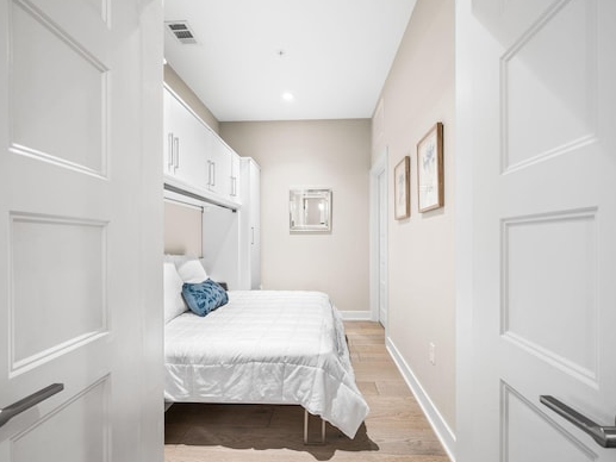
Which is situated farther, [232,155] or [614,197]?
[232,155]

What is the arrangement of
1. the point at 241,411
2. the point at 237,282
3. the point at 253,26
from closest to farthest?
1. the point at 241,411
2. the point at 253,26
3. the point at 237,282

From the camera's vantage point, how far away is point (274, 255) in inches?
183

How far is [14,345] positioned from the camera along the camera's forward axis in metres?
0.55

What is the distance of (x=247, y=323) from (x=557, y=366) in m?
1.99

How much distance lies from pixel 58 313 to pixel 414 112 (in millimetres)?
2490

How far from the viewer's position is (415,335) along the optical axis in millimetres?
2446

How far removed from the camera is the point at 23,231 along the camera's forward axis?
0.57m

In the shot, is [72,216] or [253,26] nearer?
[72,216]

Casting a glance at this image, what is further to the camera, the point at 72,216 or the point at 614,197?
the point at 72,216

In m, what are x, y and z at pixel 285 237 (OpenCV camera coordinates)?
(-0.33, 0.10, 4.64)

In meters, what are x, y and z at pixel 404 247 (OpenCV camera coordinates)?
(0.87, 0.15, 2.84)

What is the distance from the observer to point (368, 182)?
15.0 ft

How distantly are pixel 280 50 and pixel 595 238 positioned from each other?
9.83 ft

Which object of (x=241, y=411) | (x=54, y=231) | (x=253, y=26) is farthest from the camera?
(x=253, y=26)

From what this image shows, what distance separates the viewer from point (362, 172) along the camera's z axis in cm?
458

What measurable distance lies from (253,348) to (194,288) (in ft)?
3.54

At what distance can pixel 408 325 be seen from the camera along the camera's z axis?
2671 mm

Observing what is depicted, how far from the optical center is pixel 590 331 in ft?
1.75

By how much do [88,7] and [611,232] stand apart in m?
1.12

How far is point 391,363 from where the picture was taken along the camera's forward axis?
2.99m

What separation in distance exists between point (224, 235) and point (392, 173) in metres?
2.14

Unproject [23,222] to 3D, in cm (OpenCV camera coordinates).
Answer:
(-51, -2, 57)
